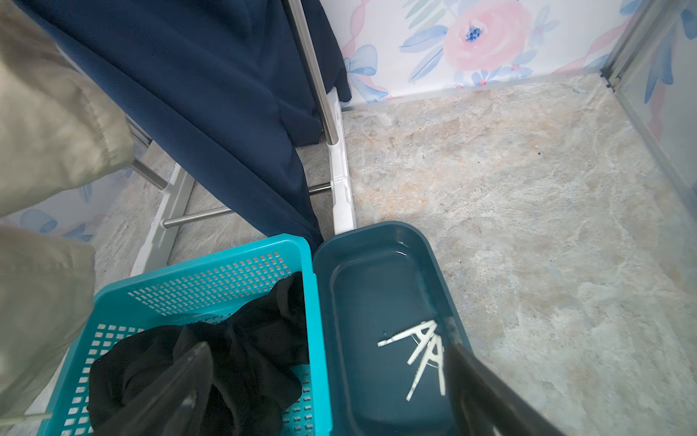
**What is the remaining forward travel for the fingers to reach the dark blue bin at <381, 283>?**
Around 22.4 centimetres forward.

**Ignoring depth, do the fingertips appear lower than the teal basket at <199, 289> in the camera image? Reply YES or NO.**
YES.

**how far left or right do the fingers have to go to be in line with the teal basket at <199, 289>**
Estimate: 21.2 centimetres to the left.

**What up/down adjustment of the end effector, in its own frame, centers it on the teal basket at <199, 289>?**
The gripper's vertical error to the teal basket at <199, 289>, expressed in its own frame, is 17.7 centimetres down.

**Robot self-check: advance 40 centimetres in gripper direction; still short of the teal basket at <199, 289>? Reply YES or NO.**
NO

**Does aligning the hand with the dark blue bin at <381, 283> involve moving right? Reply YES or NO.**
YES

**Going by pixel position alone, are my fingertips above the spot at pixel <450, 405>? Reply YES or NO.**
YES.

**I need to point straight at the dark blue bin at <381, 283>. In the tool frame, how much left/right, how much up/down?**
Move 6.9 centimetres to the right and 15.7 centimetres down.

